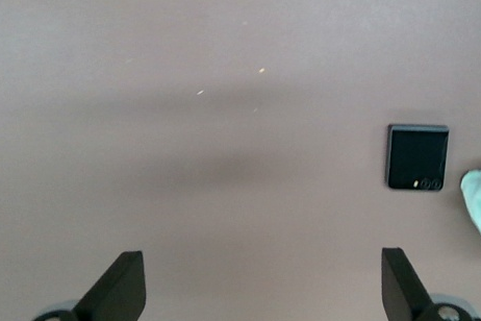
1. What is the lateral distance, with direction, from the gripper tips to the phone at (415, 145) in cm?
Right by 17.1 cm
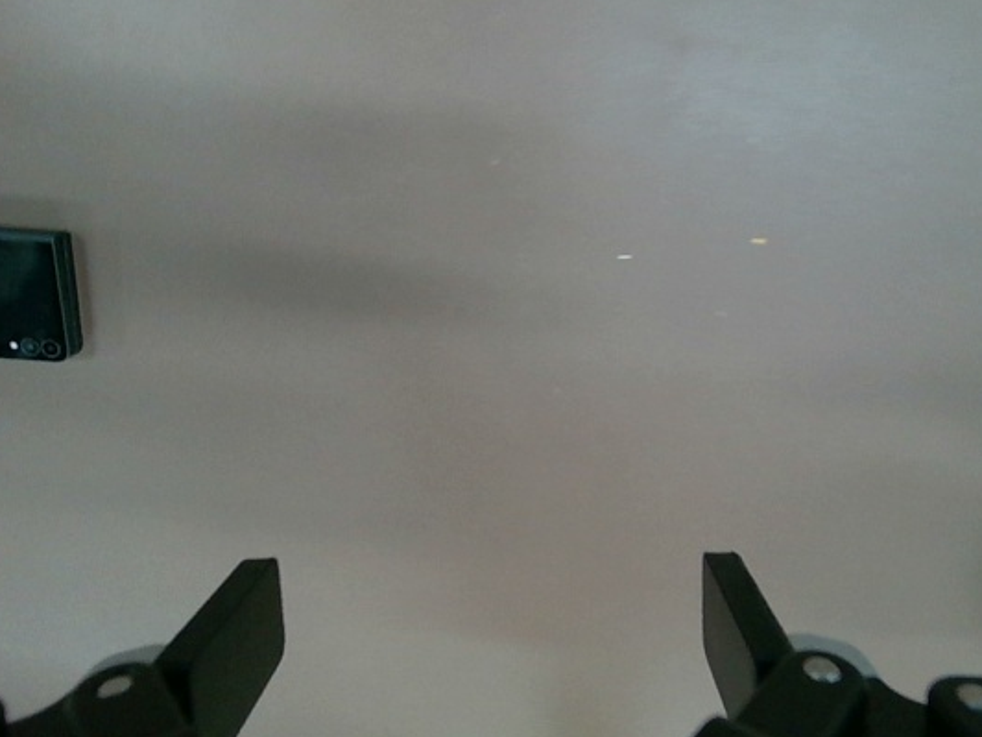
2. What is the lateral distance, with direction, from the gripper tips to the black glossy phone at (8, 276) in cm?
Left by 31.5 cm
